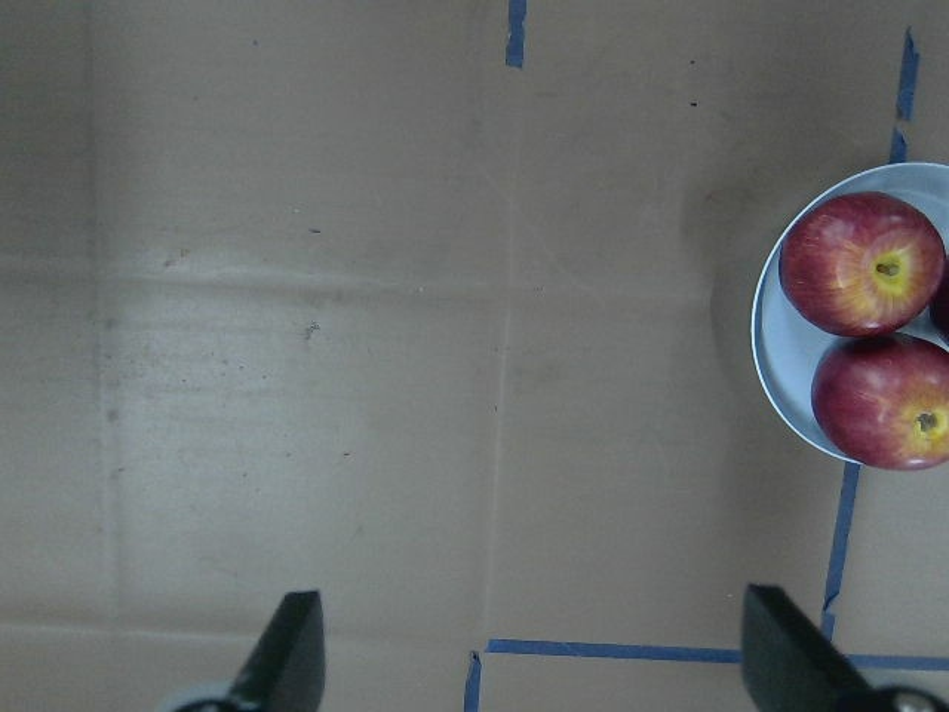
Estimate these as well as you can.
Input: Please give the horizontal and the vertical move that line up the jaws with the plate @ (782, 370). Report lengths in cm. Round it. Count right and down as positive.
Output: [17, -2]
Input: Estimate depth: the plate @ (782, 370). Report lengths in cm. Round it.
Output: 42
